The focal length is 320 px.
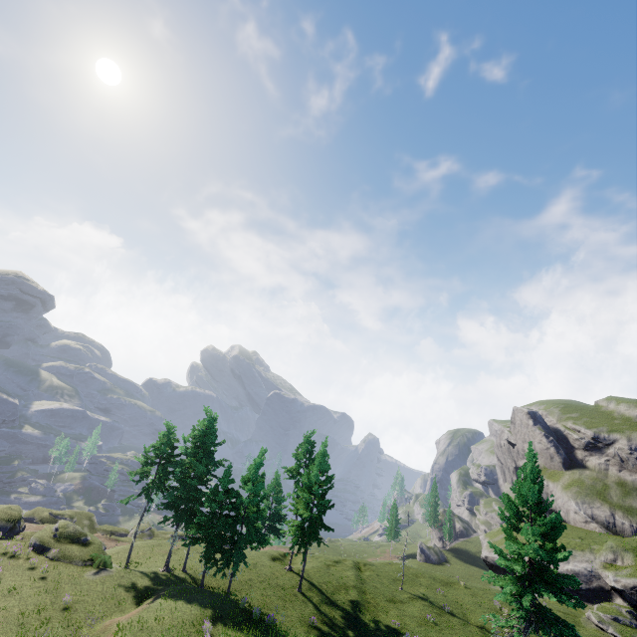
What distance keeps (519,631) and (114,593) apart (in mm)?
26957

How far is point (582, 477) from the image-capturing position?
5691 centimetres

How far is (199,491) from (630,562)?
164ft

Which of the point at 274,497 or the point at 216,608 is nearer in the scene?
the point at 216,608

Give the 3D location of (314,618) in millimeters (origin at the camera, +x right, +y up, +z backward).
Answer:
(-361, -24158, -25641)

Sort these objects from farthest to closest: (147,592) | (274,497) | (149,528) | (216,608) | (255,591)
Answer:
(149,528) > (274,497) > (255,591) > (147,592) > (216,608)

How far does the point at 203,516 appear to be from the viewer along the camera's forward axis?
25.5 metres

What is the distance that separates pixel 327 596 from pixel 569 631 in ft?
64.5

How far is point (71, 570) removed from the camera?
24.8 meters

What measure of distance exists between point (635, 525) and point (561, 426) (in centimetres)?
1998

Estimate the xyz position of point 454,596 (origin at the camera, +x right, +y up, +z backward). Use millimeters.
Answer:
(14583, -29861, -34188)

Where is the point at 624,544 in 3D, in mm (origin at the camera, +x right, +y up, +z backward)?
(37657, -27860, -39188)

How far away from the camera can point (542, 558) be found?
19.9 meters

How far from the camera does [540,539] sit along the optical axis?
19.6m

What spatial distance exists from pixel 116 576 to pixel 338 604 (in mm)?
18973

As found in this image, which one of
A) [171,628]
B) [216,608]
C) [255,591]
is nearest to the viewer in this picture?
[171,628]

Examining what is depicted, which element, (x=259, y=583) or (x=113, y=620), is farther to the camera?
(x=259, y=583)

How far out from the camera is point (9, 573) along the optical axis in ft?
76.7

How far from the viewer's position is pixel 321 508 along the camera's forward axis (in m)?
29.8

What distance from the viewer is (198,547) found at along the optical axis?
3634 cm

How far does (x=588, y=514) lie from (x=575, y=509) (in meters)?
1.62

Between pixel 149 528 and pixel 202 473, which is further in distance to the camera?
pixel 149 528

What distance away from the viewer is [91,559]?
86.2ft
